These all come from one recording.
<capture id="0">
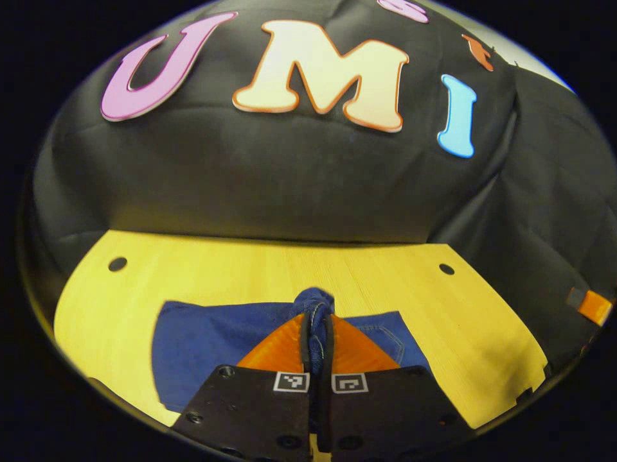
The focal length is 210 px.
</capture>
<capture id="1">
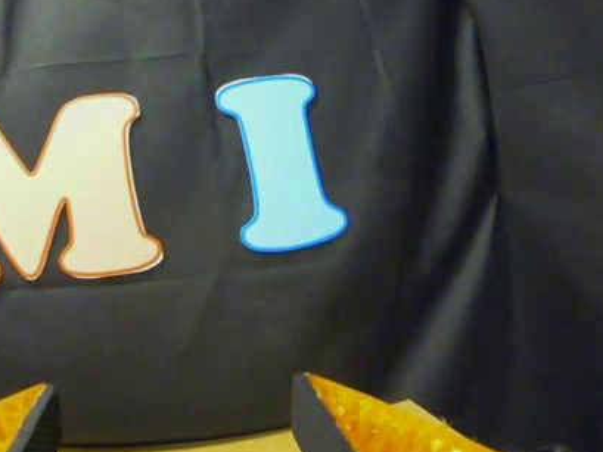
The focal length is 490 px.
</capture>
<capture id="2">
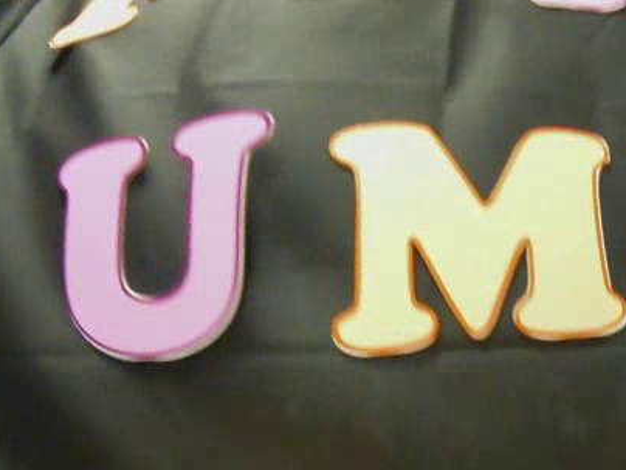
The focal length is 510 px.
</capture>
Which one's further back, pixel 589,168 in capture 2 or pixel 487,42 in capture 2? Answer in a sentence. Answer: Pixel 487,42 in capture 2, it's more distant.
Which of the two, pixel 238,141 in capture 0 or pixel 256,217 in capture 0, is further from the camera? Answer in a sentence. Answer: Pixel 256,217 in capture 0 sits farther back.
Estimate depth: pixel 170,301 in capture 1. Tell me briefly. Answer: About 63.9cm.
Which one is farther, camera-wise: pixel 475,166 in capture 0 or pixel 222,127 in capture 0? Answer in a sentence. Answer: Pixel 475,166 in capture 0 is deeper.
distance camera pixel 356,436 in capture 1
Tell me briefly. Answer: Close to 11.5cm.
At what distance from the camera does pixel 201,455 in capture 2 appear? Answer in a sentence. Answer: The camera is 49.5cm from pixel 201,455 in capture 2.
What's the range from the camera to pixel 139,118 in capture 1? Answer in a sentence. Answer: I'd say 65.0cm.
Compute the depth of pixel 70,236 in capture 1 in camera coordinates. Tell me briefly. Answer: 59.4cm from the camera.
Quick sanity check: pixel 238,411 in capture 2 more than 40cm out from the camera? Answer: Yes
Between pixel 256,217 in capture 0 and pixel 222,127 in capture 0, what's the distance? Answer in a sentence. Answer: It comes to 19.8cm.
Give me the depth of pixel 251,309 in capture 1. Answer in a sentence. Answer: I'd estimate 68.1cm.
